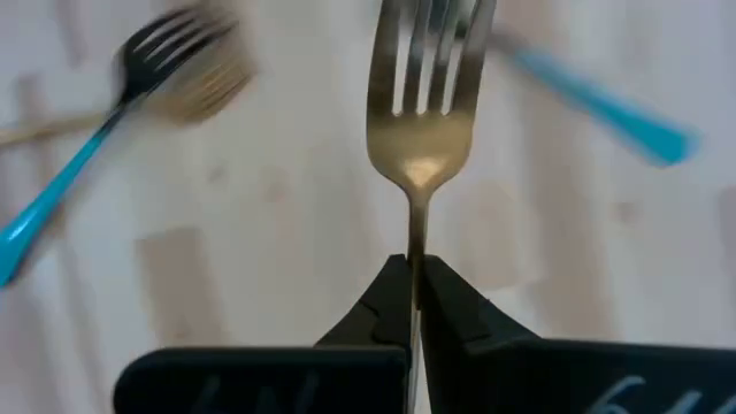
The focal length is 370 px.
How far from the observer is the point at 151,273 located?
0.21m

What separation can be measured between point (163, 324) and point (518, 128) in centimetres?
22.8

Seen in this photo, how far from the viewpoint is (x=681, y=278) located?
0.693 feet

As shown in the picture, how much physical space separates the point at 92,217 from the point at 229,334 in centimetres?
10.1

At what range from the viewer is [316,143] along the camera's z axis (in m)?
0.21

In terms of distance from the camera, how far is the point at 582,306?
212 mm

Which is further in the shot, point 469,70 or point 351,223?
point 351,223

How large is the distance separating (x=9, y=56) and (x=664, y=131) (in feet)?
1.19

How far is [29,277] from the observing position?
0.21 m

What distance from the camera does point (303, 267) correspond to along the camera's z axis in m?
0.21

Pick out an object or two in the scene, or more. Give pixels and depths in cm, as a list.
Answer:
- gold fork (420, 121): 10.6 cm

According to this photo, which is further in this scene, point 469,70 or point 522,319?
point 522,319

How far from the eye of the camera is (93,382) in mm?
213

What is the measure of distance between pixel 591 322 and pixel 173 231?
0.24 meters

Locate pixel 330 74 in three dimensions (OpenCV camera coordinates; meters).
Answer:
(-0.024, -0.074, 0.205)

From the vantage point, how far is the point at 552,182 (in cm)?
20.8

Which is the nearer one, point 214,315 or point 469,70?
point 469,70

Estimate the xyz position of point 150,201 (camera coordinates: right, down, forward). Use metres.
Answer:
(-0.126, -0.004, 0.208)
